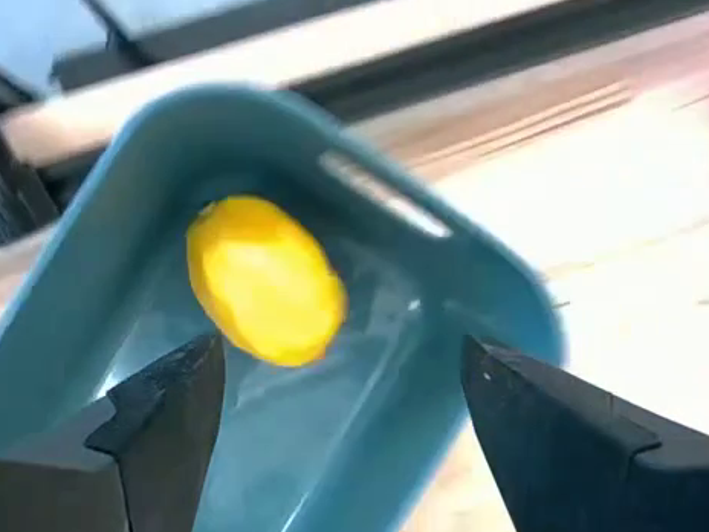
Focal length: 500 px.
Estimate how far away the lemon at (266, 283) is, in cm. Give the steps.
Real size ≈ 6.6 cm
Opposite edges: (206, 210), (323, 353)
Size in the image = √((323 − 206)² + (353 − 210)²) = 185 px
Depth = focal length × real size ÷ size in the image = 500 × 6.6 ÷ 185 = 17.8 cm
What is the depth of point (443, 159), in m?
0.221
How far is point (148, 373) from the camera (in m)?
0.082
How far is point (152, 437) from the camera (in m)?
0.066
